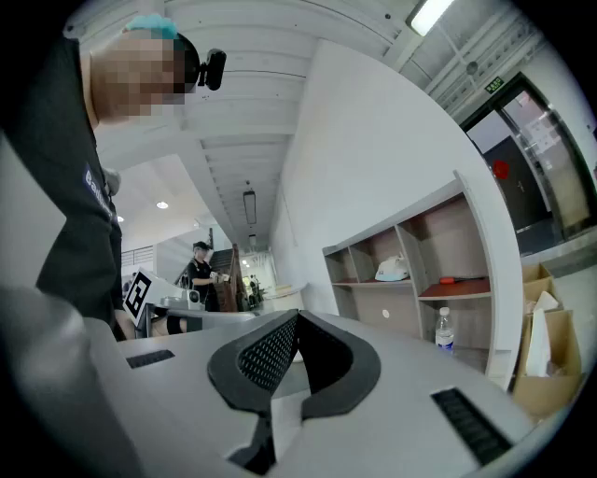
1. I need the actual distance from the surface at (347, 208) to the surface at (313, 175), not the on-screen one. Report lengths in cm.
approx. 55.5 centimetres
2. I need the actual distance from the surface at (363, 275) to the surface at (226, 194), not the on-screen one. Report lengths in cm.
approx. 261.3 centimetres
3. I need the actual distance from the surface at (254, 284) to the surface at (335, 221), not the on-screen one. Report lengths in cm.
approx. 400.5 centimetres
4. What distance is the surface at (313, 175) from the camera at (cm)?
approx. 124.2 centimetres
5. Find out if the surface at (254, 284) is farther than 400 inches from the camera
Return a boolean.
false
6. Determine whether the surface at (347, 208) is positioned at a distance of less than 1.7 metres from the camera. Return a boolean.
true
